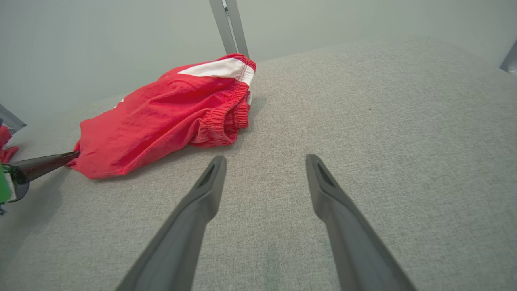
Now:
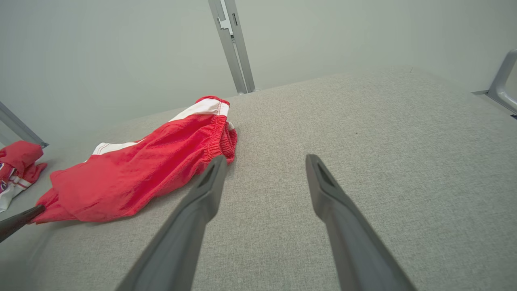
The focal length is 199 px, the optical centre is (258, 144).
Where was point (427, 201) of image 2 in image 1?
[457, 190]
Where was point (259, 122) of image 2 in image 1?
[254, 97]
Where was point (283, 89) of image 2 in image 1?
[282, 61]
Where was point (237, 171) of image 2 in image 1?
[228, 154]
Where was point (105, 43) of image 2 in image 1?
[80, 10]
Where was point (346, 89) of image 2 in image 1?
[355, 59]
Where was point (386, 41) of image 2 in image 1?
[396, 9]
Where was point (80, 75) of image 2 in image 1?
[56, 48]
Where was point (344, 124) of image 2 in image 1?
[354, 99]
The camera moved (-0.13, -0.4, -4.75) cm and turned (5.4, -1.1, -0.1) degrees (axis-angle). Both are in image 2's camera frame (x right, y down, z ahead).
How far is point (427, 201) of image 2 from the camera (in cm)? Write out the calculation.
In image 1: (457, 190)
Lens distortion: too large to triangulate
Depth by eye ≈ 21.2 cm
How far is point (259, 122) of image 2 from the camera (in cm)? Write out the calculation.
In image 1: (254, 97)
Lens distortion: small
Corrected for the turn = (254, 97) rotated by (-5.4, 1.1, 0.1) degrees = (258, 116)
Shift in y = 116 - 122 = -6 px, too small to triangulate
Depth by eye ≈ 37.0 cm
